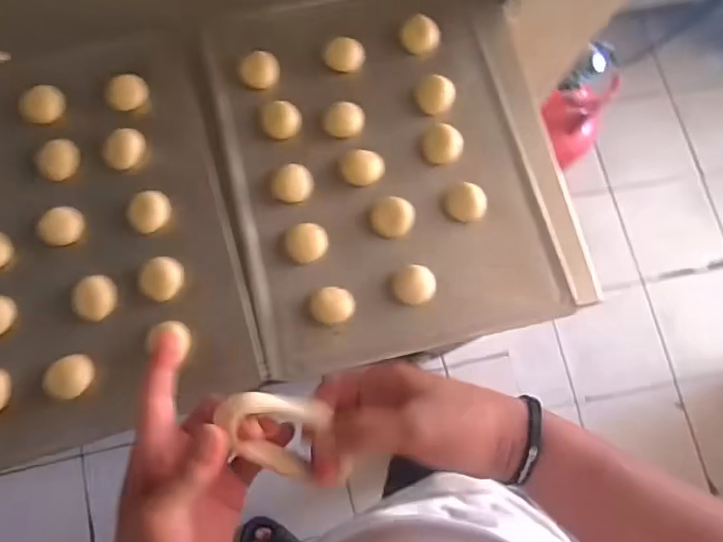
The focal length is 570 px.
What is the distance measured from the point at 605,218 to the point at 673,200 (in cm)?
26.4

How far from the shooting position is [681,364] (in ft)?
5.465

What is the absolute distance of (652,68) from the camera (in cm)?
188.7

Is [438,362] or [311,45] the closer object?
[311,45]

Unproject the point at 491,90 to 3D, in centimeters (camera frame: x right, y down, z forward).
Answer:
(15.1, -21.1, 66.9)

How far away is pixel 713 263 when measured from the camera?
173.8cm

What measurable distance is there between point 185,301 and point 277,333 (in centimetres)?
10.2

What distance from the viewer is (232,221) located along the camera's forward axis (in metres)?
0.611

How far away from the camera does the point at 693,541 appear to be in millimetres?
340

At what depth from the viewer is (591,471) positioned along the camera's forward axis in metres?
0.375

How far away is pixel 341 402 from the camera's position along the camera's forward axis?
0.388m

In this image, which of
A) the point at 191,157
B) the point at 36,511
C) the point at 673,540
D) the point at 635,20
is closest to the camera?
the point at 673,540

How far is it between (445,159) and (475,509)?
1.181 ft

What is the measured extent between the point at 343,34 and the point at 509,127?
8.86 inches

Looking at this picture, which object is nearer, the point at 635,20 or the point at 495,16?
the point at 495,16

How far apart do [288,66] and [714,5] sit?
1821 mm

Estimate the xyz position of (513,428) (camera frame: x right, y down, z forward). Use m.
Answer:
(0.093, 0.097, 0.360)

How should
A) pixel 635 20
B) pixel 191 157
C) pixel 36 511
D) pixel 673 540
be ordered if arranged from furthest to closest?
pixel 635 20 → pixel 36 511 → pixel 191 157 → pixel 673 540

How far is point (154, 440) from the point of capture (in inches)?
14.30

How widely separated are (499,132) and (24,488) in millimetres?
1322

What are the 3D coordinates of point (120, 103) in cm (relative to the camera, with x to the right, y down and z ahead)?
(-27.6, -19.1, 62.5)

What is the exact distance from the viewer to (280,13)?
674 mm
